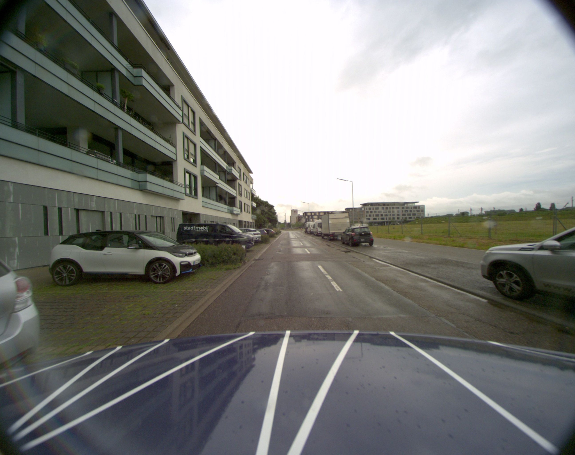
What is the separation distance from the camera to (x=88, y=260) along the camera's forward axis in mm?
5657

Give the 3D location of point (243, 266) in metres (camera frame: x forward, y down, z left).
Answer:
(8.97, 1.63, 1.99)

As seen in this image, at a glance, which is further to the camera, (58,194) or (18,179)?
(58,194)

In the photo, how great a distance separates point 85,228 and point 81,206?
1084mm

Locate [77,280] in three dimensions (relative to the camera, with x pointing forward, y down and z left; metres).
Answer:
(5.61, 1.42, 5.88)

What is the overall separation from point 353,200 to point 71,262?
102ft

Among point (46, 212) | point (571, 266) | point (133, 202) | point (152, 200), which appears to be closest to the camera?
point (571, 266)

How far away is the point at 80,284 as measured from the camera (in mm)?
5748

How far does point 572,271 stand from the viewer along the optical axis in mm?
3155

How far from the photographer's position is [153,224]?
49.7 feet

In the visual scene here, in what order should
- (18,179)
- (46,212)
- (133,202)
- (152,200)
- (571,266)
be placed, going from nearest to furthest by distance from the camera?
(571,266) < (18,179) < (46,212) < (133,202) < (152,200)

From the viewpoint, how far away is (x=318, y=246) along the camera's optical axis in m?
16.5

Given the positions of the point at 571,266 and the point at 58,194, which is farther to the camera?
the point at 58,194

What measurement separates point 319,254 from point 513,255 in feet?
26.6

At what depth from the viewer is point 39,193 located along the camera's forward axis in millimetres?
8171

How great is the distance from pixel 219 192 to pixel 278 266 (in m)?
29.3

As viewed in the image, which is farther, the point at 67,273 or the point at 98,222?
the point at 98,222

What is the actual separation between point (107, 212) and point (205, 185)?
713 inches

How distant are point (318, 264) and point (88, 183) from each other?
12063mm

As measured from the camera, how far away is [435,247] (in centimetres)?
1192

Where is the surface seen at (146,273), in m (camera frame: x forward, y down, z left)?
(5.82, 1.26, 4.10)

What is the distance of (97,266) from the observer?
5656 mm

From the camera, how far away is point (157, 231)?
613 inches
